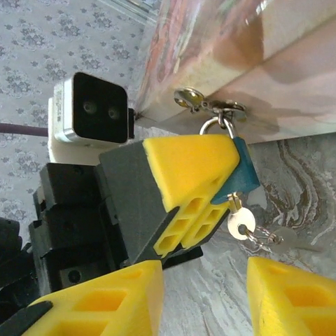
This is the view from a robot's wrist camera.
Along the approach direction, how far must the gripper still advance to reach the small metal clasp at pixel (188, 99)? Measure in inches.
2.2 in.

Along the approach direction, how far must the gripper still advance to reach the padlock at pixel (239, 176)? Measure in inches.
1.5 in.

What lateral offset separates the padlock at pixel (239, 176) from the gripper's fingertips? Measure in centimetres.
1.6 cm to the right.

